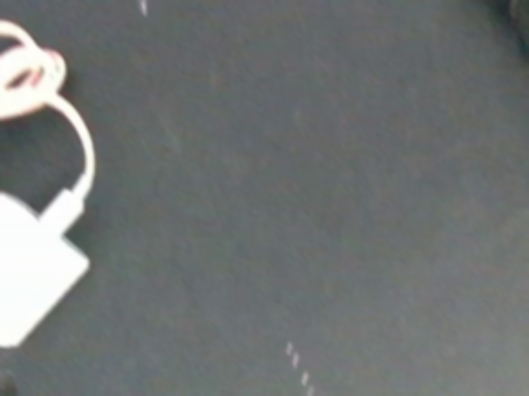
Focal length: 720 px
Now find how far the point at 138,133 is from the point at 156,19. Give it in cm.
5.4

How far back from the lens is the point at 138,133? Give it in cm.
32.3

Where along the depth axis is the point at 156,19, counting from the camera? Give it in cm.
33.2

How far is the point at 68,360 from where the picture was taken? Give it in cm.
30.9

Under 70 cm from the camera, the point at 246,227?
Yes.

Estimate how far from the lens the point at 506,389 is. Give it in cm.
29.4

